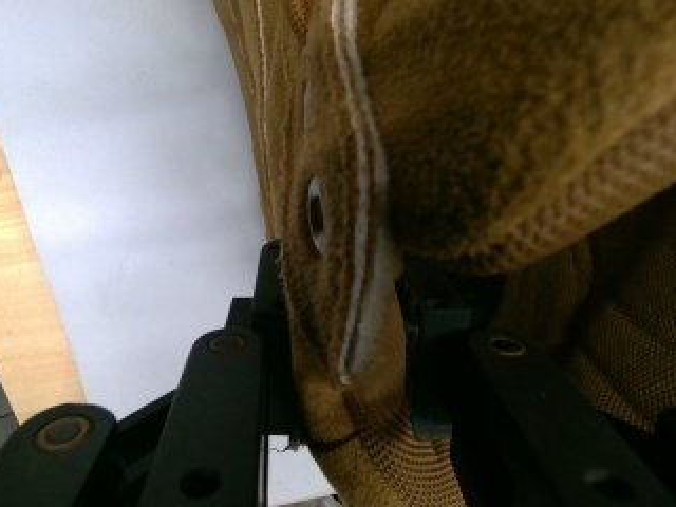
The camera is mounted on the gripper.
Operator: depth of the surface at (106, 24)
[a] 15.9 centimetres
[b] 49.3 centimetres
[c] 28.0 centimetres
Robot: a
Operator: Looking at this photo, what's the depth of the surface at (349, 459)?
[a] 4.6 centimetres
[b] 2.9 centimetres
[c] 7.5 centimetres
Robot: c
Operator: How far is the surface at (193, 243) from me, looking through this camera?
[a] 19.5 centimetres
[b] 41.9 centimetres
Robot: a
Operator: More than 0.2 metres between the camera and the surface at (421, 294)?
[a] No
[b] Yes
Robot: a
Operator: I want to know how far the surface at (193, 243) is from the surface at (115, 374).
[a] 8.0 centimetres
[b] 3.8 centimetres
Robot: a
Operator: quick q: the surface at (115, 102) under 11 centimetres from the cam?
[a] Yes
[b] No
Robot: b
